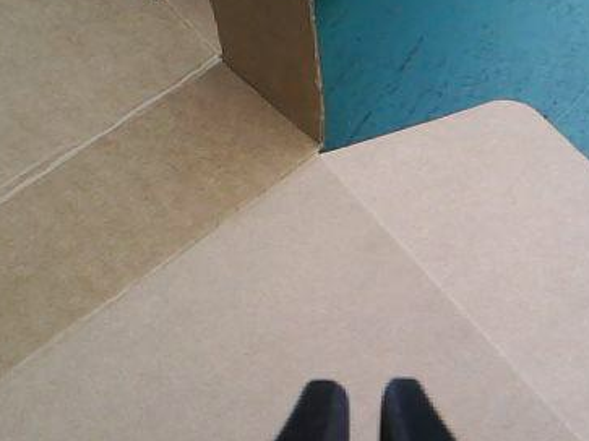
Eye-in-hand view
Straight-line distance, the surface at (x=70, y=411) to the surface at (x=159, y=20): 22.2cm.
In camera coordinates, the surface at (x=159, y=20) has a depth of 45.6cm.
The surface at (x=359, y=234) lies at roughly 36.8cm from the camera.
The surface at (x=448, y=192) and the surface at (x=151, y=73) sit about 17.4cm from each other.
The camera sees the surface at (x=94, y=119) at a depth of 42.8cm.
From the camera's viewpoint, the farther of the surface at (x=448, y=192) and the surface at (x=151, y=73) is the surface at (x=151, y=73).
